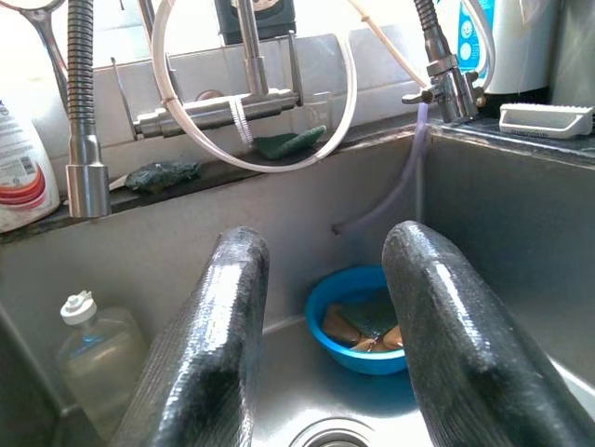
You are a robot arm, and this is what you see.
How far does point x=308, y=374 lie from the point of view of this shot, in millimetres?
419 mm
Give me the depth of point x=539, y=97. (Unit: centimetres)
41.6 cm
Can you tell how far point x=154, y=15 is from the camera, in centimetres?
34.8 cm
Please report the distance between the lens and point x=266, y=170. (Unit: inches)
15.4 in
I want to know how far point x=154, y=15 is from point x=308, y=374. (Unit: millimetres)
405 mm
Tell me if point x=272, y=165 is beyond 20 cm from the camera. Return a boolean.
true
